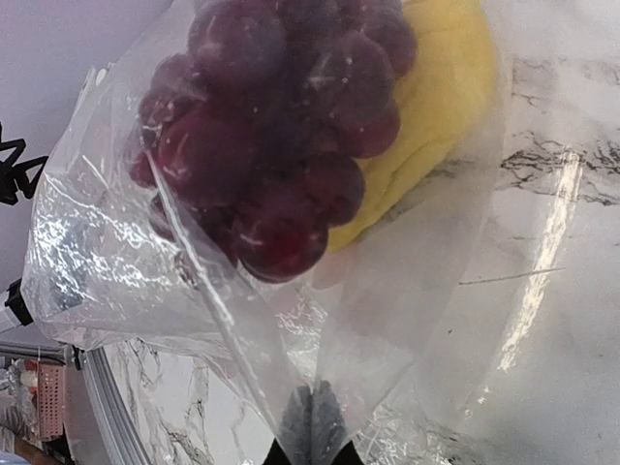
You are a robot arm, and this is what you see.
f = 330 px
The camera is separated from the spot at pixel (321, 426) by 0.068 metres.
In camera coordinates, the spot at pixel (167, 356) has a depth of 0.248 metres.
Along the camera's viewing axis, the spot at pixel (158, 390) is 0.252 metres out.
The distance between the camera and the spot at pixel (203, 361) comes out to 0.207 metres.
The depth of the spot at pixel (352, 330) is 0.134 metres.
